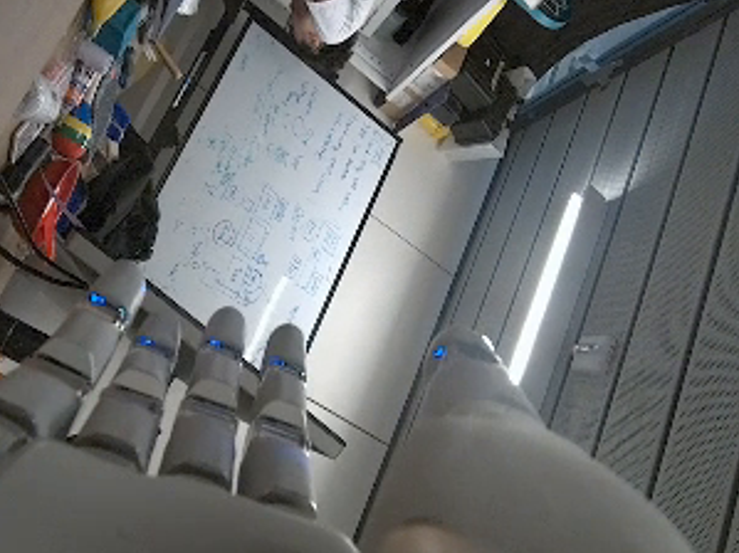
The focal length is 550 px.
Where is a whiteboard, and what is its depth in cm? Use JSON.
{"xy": [278, 171], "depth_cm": 205.3}
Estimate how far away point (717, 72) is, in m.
1.847
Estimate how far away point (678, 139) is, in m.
1.895
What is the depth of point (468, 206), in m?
2.657
